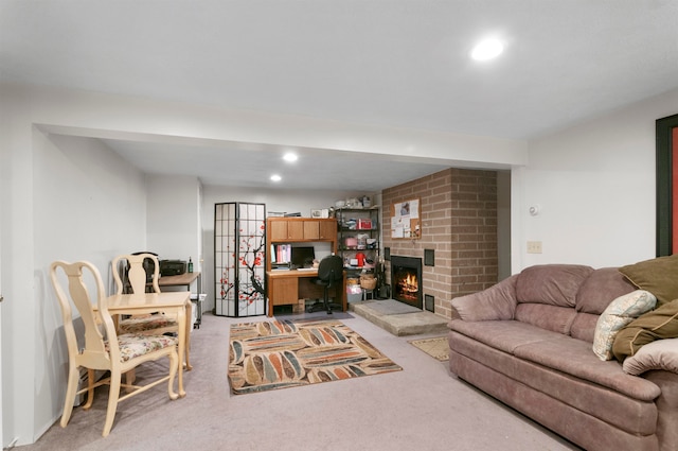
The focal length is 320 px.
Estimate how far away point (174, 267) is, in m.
4.438
